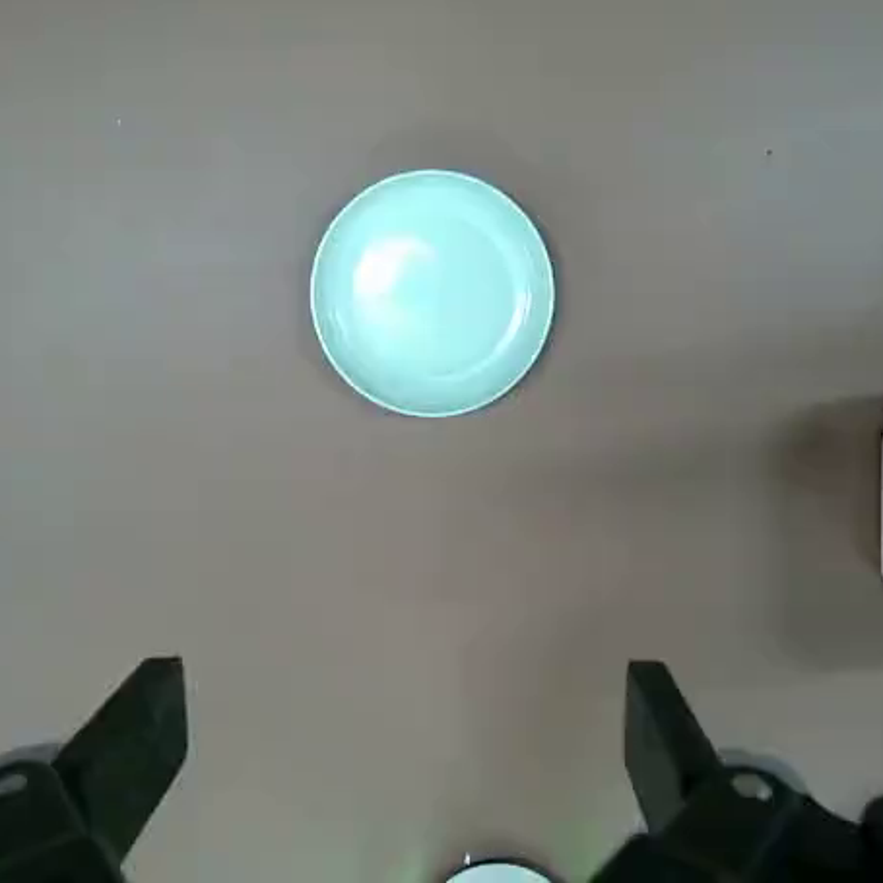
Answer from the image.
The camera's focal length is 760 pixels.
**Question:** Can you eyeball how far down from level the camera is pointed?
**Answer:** 79°.

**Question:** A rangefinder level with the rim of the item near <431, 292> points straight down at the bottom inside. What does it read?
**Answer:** 1.9 centimetres.

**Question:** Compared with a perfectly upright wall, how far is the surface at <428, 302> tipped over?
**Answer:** 89°.

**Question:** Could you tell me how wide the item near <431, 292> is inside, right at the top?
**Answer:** 18.4 centimetres.

